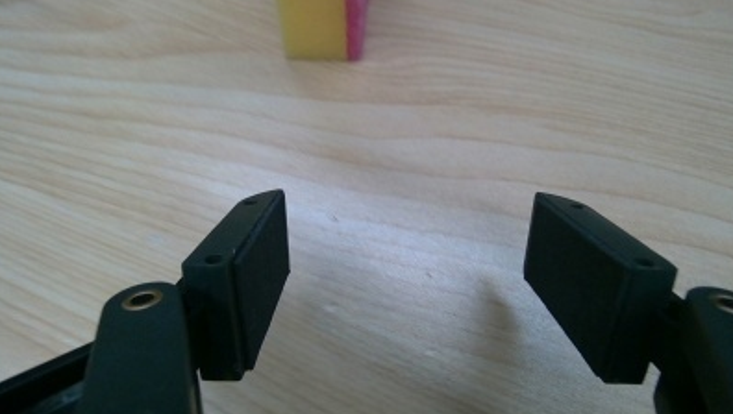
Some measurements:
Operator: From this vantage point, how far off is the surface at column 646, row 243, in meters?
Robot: I'd say 0.124 m.
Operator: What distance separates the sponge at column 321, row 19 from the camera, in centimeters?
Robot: Close to 14.5 cm.
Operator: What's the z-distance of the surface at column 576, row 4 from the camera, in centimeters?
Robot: Depth: 18.1 cm.
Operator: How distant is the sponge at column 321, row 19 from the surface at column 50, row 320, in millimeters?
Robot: That's roughly 126 mm.
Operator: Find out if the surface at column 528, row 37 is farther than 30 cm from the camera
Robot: No
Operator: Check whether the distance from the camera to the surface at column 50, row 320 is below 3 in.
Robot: No
